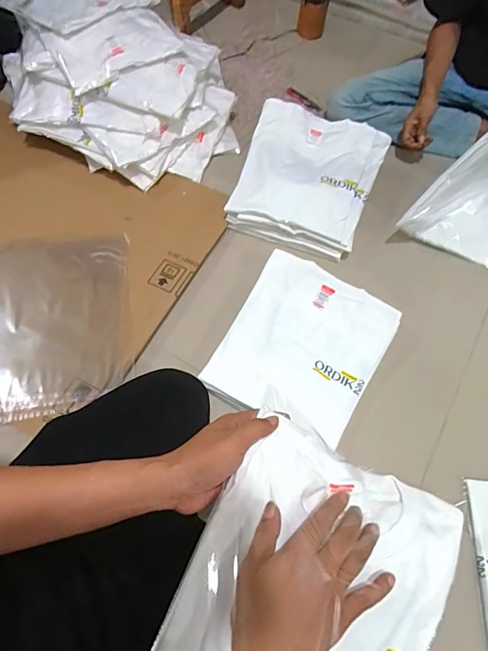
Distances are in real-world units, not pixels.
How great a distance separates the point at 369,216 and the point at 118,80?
0.65 metres

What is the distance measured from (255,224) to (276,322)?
24.2 centimetres

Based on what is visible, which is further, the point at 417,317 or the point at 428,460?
the point at 417,317

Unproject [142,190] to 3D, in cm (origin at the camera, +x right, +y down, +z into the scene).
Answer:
(-24.6, -32.6, 99.9)

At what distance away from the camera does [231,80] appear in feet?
3.90

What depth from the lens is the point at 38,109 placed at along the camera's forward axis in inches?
38.02

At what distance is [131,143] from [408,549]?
0.94m

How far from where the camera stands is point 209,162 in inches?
41.50

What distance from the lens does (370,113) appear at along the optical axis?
1049 millimetres

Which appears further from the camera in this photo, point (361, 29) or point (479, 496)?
point (361, 29)

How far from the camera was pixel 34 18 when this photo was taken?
916 millimetres

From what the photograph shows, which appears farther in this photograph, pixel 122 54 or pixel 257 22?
pixel 257 22

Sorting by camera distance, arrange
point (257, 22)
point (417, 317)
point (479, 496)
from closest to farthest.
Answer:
point (479, 496)
point (417, 317)
point (257, 22)

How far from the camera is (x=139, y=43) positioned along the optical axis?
93.5 cm

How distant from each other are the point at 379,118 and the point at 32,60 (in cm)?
83.6

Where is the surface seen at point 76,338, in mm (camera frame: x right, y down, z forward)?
(-336, 26, 831)

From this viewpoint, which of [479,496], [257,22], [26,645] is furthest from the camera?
[257,22]

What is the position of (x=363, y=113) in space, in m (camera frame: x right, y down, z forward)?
(0.302, -0.537, 1.047)

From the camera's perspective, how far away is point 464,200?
922mm

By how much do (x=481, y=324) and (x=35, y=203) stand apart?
104.7 centimetres

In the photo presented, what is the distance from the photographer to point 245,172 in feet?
3.16

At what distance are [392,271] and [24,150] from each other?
94.0 cm

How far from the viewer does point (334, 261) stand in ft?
3.12
